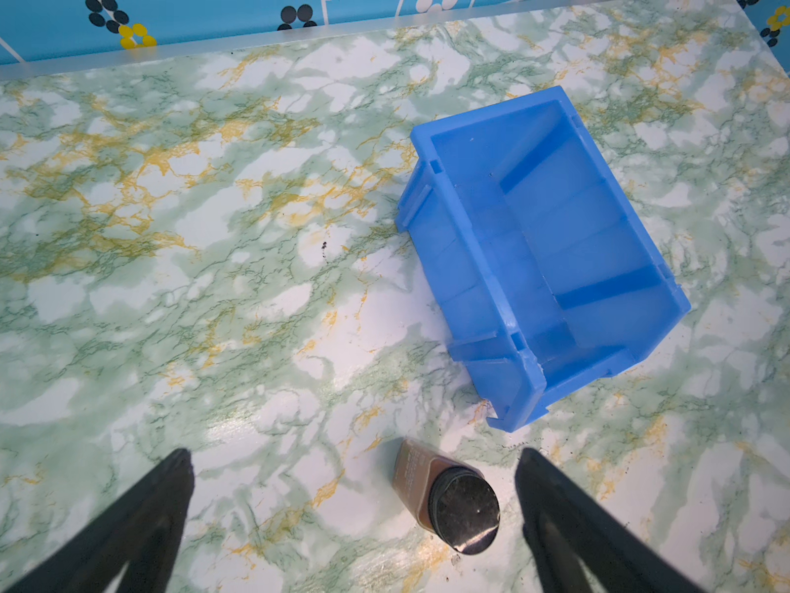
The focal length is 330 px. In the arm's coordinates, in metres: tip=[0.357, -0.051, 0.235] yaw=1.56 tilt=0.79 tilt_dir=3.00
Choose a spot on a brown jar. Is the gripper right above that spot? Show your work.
Brown jar: pixel (448, 497)
Where the gripper would land: (317, 415)
Offset right in the picture ≈ 0.078 m
Offset up in the picture ≈ -0.040 m
Picture right, in the arm's axes = (cos(yaw), sin(yaw)) = (cos(1.56), sin(1.56)) = (0.011, 1.000)
Picture up, in the arm's axes = (-sin(yaw), cos(yaw)) = (-1.000, 0.011)
Move = offset right * picture right + offset up * picture up = 0.078 * (0.011, 1.000) + (-0.040) * (-1.000, 0.011) = (0.041, 0.078) m
Goal = tip + move = (0.357, -0.051) + (0.041, 0.078) = (0.398, 0.027) m
Distance to move = sqrt(0.041^2 + 0.078^2) = 0.088 m
Lined up (within 0.02 m)? 0.088 >= 0.02, so no
